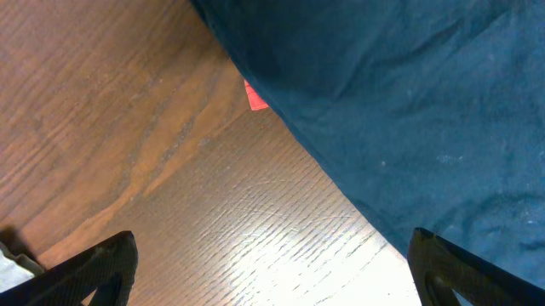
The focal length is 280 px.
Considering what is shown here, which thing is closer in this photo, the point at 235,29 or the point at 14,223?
the point at 235,29

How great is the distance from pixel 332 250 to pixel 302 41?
0.166 metres

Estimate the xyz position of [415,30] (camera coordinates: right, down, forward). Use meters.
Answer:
(0.104, -0.087, 0.195)

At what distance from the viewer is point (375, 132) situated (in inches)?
8.21

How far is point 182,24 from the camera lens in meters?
0.207

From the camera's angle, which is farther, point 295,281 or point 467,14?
point 295,281

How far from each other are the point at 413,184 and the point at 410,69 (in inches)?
3.45

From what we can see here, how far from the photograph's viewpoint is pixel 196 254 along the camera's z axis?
230 mm

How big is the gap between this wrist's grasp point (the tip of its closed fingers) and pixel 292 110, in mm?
134

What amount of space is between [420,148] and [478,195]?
0.061 m

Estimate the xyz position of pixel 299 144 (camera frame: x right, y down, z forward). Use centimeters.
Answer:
(2.3, -0.5, 21.6)

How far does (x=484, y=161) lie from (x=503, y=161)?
0.047 ft

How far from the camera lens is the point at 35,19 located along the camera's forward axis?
210 millimetres

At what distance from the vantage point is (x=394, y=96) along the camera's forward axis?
0.669ft

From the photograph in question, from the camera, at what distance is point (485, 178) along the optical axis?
8.33 inches

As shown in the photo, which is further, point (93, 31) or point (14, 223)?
point (14, 223)

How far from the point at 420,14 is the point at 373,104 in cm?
6.9

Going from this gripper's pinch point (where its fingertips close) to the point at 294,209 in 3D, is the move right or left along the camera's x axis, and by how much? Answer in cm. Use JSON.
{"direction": "right", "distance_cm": 2.0}

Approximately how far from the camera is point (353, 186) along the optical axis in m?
0.216

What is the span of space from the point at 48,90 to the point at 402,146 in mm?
280

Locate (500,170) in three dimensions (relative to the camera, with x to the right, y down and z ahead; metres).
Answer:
(0.177, 0.014, 0.210)

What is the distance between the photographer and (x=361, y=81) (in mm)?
203

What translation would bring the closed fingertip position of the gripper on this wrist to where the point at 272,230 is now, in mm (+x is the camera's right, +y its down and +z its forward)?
(2, 30, 130)

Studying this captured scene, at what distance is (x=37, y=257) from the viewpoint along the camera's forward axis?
23.4 cm

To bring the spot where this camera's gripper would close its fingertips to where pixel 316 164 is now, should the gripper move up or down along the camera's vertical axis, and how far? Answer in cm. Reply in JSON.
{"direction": "up", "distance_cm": 2.5}
